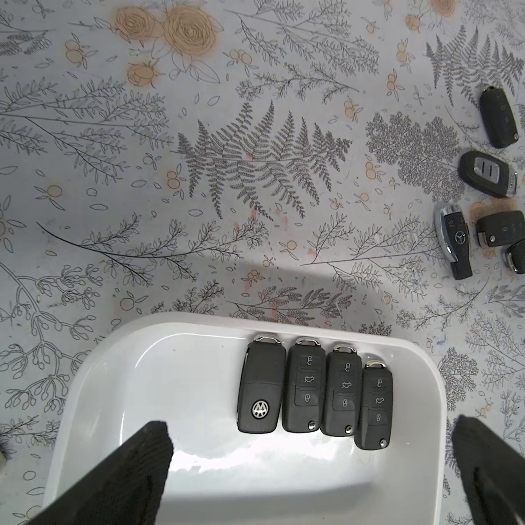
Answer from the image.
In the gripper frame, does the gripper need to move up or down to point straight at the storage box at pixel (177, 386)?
down
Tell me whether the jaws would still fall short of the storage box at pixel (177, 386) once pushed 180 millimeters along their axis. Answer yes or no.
no
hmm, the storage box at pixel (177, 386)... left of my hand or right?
left
